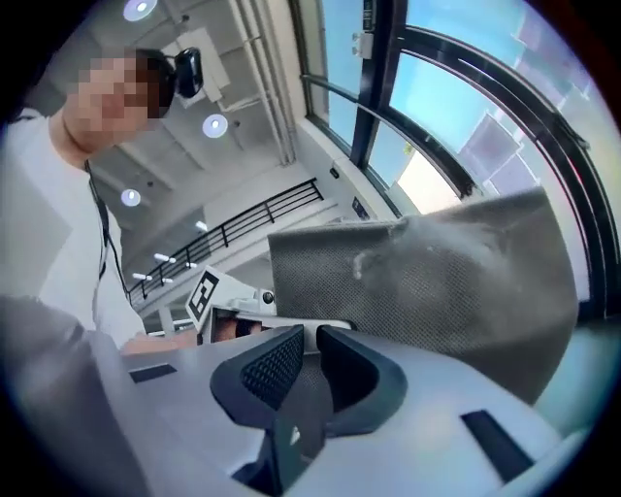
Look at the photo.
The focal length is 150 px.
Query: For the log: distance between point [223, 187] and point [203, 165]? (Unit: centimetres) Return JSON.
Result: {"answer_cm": 90}
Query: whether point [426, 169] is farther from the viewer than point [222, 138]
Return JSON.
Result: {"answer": false}
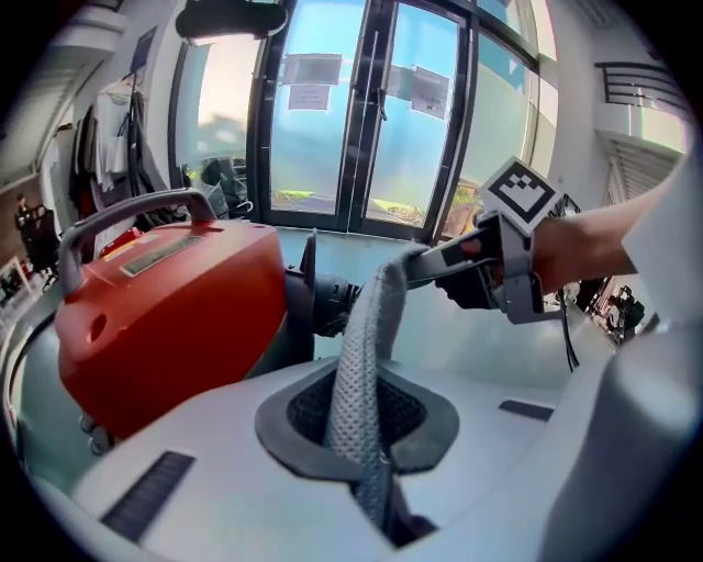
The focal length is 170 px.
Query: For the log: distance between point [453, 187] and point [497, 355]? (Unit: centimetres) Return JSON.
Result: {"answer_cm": 132}
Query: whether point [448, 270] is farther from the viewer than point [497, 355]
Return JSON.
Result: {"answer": false}
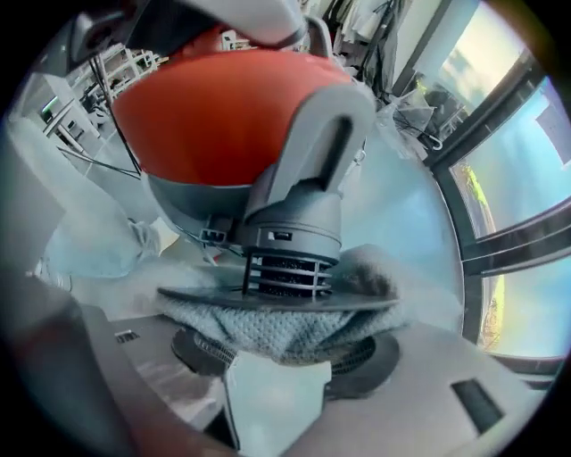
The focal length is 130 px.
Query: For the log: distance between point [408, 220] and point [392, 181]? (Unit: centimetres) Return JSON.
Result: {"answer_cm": 23}
